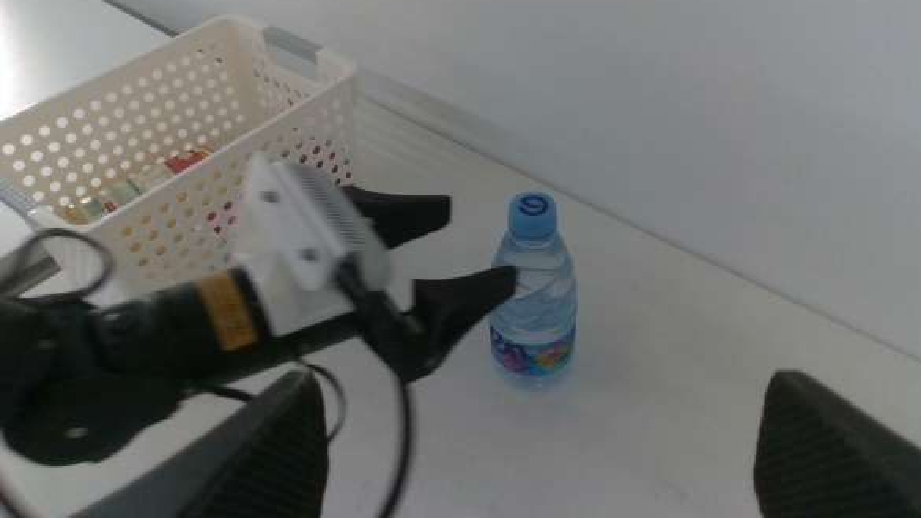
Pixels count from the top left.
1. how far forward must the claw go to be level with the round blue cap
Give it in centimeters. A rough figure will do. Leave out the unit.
33
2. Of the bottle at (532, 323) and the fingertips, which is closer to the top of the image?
the bottle at (532, 323)
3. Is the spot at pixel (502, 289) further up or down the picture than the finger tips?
up
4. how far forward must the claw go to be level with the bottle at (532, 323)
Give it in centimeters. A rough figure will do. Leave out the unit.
34
